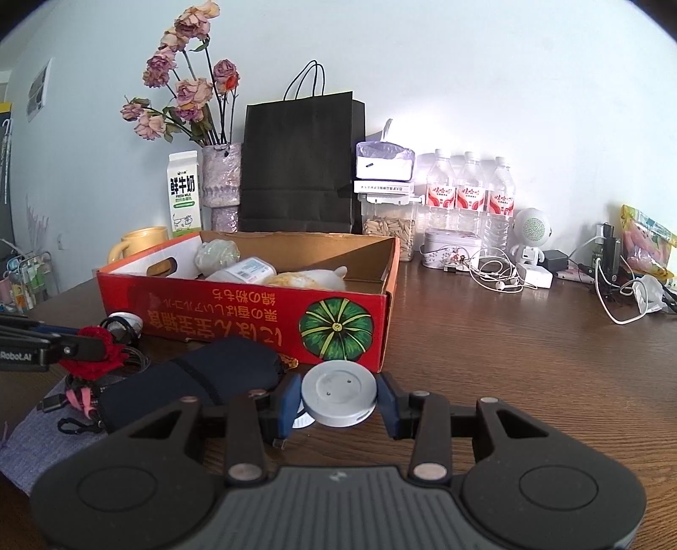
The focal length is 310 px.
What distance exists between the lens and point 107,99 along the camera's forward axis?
76.8 centimetres

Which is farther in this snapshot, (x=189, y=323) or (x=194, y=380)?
(x=189, y=323)

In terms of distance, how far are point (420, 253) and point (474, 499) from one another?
576mm

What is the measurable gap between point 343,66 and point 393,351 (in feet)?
2.123

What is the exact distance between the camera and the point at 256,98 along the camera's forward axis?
0.641 meters

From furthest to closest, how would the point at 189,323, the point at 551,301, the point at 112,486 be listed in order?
the point at 551,301 > the point at 189,323 > the point at 112,486

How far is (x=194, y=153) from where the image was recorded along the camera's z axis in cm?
62.2

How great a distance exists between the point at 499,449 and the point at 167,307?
29.7 cm

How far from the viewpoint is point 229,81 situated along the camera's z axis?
44.3 cm

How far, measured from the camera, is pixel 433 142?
582mm

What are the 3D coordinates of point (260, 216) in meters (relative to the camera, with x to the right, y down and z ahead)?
(-0.171, -0.193, 0.650)

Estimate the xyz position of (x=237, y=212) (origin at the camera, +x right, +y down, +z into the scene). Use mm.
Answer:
(-237, -215, 684)

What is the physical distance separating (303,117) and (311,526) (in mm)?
660

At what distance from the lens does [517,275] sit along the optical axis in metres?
0.487

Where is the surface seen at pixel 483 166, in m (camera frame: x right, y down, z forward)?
(0.296, -0.285, 0.553)

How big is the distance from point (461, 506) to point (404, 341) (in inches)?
10.54

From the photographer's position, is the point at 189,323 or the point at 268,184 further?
the point at 268,184

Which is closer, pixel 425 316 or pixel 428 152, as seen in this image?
pixel 425 316

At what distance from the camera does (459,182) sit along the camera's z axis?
1.865 feet

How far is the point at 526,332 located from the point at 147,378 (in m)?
0.378

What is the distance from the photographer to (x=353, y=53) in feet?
1.785

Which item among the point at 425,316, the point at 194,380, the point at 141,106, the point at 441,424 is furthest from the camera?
the point at 141,106

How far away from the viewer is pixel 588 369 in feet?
0.810
